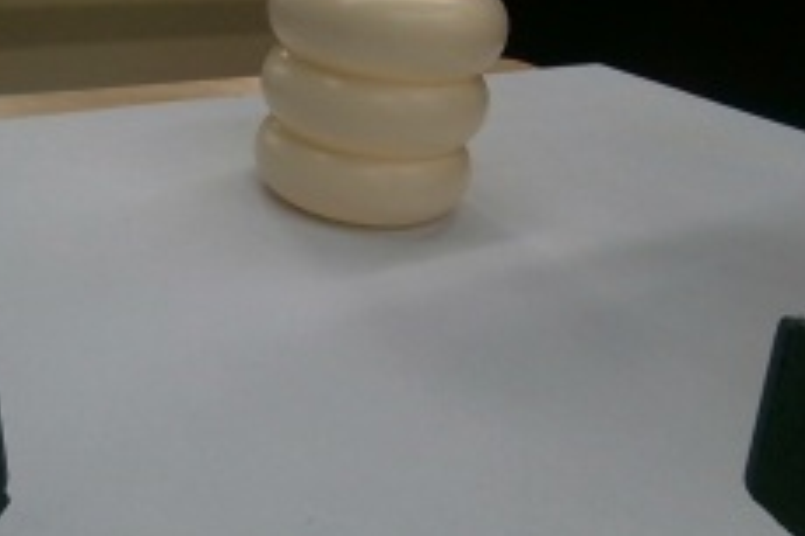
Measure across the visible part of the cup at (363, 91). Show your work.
Actual size: about 9.9 cm
Endpoints: (261, 79), (487, 107)
Apparent size = sqrt((487 - 261)^2 + (107 - 79)^2) = 228 px
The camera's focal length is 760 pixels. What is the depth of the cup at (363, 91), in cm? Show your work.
Distance = focal length * actual size / apparent size = 760 * 9.9 / 228 = 33.0 cm
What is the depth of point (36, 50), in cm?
152.6
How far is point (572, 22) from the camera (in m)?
0.974
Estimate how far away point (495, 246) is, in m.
0.348
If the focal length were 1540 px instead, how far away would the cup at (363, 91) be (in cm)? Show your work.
Distance = focal length * actual size / apparent size = 1540 * 9.9 / 228 = 66.9 cm
